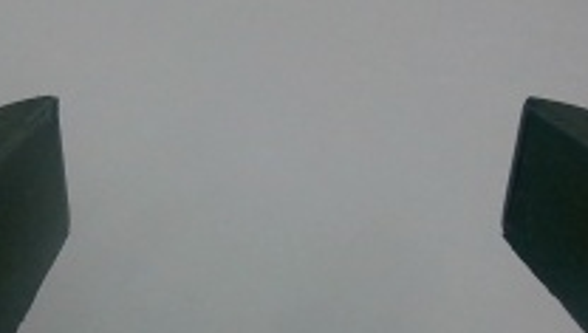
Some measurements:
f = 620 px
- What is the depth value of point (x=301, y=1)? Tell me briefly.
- That's 30.7 cm.
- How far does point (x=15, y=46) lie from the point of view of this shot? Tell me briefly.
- Somewhere near 25.5 cm.
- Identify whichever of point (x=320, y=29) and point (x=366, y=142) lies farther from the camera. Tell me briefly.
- Point (x=320, y=29) is deeper.
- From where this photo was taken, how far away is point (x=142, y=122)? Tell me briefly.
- Looks like 22.9 cm.
